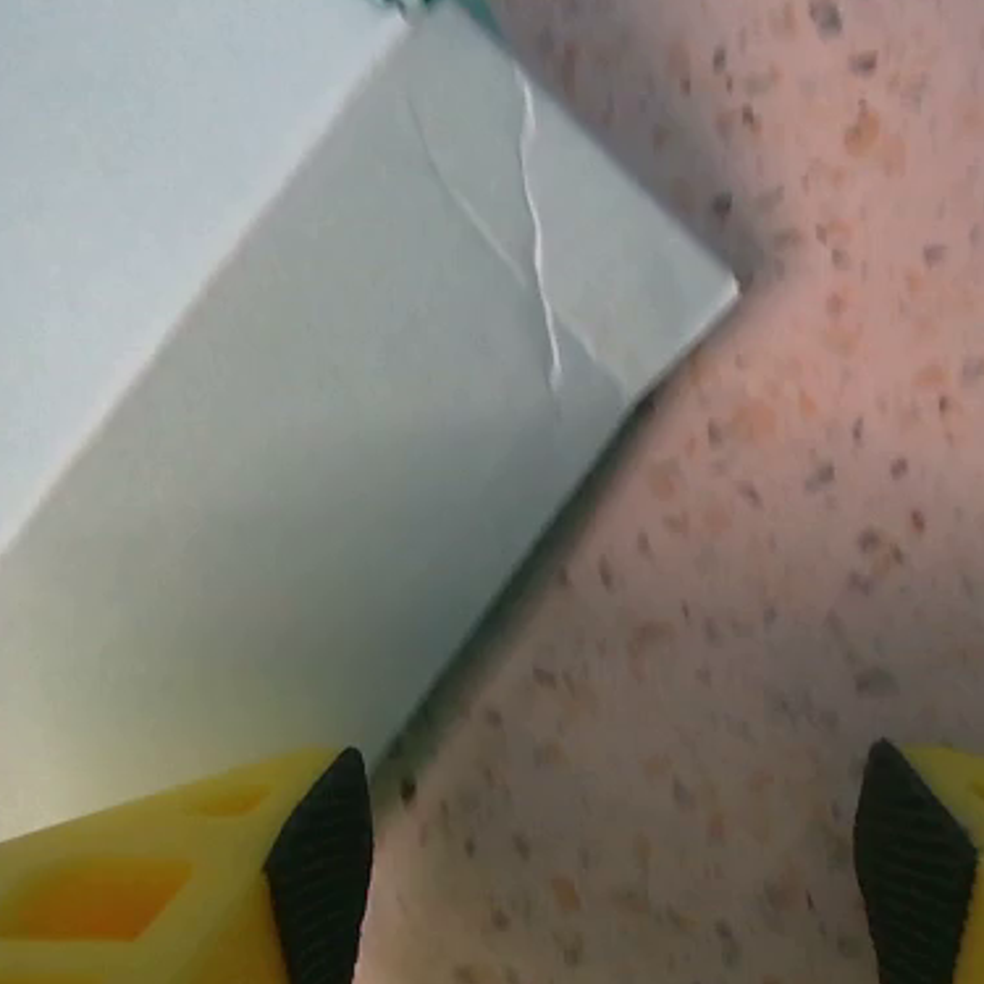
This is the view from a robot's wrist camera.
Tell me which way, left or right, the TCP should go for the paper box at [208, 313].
The answer is left.
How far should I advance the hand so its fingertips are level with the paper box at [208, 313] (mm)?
Approximately 6 mm.
